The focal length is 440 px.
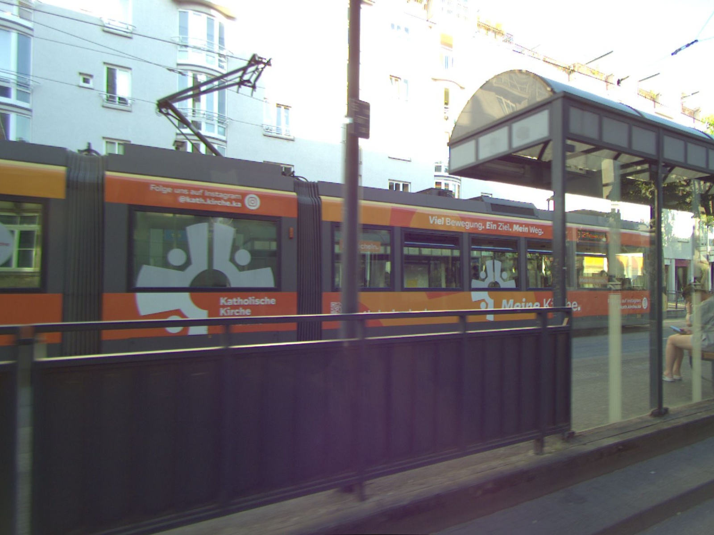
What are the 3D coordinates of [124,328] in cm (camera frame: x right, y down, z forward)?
(-342, 87, 670)

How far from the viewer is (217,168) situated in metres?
7.60

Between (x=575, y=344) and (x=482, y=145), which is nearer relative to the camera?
(x=482, y=145)

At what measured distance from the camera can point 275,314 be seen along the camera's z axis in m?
7.73

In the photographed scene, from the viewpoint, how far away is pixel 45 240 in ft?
20.7

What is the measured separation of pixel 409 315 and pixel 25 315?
20.4ft

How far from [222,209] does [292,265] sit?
57.7 inches

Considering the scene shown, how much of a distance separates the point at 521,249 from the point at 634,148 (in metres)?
7.09

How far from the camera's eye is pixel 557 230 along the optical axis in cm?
318

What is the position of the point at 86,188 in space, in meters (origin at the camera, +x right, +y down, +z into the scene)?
(-3.93, -1.11, 6.65)

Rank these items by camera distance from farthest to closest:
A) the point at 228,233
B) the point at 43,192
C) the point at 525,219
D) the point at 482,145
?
the point at 525,219 > the point at 228,233 > the point at 43,192 > the point at 482,145

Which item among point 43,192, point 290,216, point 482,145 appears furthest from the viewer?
point 290,216

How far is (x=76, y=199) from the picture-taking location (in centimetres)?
650

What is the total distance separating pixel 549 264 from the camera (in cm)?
317

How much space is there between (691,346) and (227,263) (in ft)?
21.0

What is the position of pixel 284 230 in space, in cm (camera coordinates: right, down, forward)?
(-126, -62, 782)

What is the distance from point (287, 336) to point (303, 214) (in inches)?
83.9

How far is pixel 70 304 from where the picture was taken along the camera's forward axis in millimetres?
6478

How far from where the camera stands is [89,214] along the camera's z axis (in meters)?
6.62

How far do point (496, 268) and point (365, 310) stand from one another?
8.39 metres

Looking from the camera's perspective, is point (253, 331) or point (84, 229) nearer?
point (84, 229)

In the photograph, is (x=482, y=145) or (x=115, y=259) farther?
(x=115, y=259)

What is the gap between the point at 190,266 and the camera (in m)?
7.12
